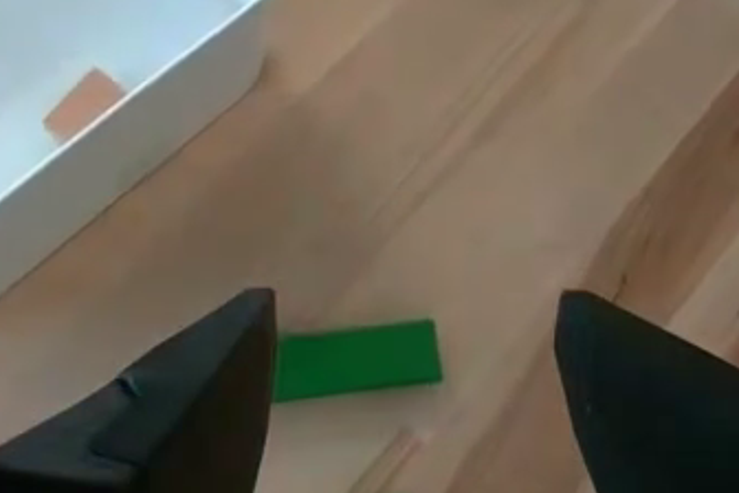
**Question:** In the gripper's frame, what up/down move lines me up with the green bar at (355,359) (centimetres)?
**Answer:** Shift 9.2 centimetres down.

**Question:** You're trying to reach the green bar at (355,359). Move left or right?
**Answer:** Left, judging by the image.

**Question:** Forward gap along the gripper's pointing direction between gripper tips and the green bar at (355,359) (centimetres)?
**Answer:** It's 13.6 centimetres.

